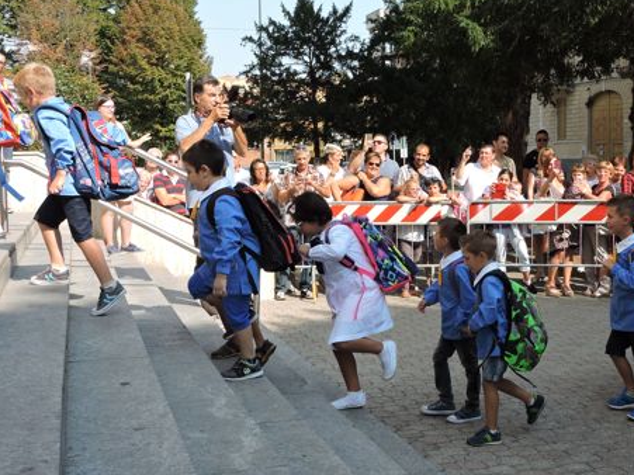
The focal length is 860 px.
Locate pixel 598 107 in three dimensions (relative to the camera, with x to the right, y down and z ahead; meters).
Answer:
(14.32, -6.63, 43.00)

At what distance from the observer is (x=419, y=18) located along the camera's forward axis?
2177 centimetres

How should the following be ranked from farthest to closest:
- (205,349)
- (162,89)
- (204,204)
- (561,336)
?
(162,89), (561,336), (205,349), (204,204)

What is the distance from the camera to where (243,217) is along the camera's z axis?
221 inches

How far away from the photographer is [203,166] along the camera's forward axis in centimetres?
578

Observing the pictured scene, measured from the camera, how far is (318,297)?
11223 mm

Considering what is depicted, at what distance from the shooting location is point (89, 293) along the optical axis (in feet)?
23.0

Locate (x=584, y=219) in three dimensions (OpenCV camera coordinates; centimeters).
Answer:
(343, -23, 1085)

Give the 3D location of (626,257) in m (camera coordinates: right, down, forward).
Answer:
(2.12, 0.14, 5.79)

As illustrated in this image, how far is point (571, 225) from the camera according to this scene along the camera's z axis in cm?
1107

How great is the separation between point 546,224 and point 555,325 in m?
2.42

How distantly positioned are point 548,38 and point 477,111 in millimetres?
11110

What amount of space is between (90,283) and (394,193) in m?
5.23

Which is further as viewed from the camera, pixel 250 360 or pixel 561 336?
pixel 561 336

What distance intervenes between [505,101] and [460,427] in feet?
59.5

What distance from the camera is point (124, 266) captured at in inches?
380

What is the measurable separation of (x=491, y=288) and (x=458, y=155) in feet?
89.6

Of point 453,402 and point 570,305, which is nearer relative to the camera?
point 453,402

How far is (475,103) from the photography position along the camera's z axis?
24122 millimetres

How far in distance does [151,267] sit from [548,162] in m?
5.72

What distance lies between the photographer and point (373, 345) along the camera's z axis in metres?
5.61

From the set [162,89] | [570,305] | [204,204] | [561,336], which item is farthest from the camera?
[162,89]

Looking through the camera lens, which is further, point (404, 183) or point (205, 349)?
point (404, 183)
